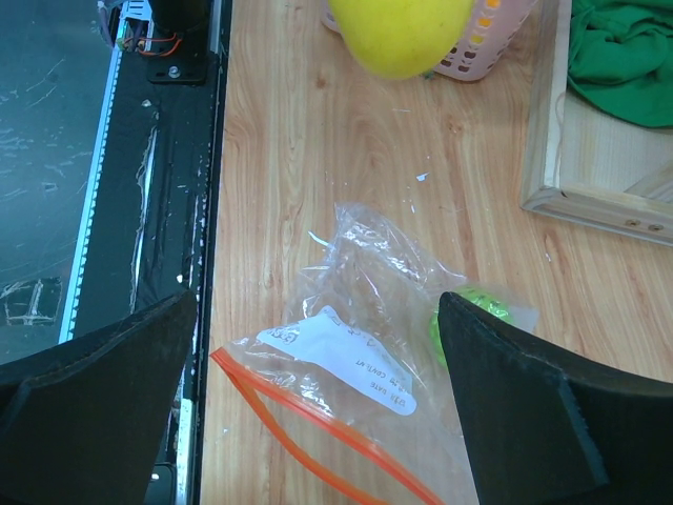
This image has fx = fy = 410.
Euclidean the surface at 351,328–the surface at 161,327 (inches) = 8.4
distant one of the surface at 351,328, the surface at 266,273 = surface at 266,273
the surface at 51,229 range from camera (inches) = 16.6
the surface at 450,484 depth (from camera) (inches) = 14.0
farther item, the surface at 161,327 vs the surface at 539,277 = surface at 539,277
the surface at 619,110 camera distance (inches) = 19.4
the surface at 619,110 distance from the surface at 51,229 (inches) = 26.1
